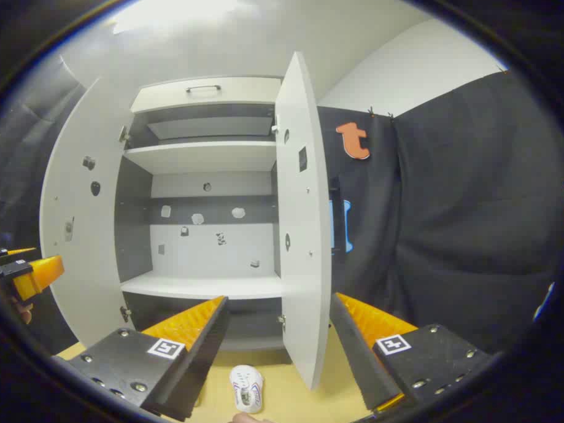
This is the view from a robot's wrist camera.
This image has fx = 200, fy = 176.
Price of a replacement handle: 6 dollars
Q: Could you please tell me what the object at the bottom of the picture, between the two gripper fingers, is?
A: A white shoe
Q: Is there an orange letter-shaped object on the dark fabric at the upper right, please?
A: Yes, there is an orange shape like a letter t there.
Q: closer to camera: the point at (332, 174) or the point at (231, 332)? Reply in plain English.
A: Of the point at (231, 332) and the point at (332, 174), the one nearer the lens is the point at (231, 332).
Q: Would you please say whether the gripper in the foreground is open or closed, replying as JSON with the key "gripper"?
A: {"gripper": "open"}
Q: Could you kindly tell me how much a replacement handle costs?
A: 6 dollars
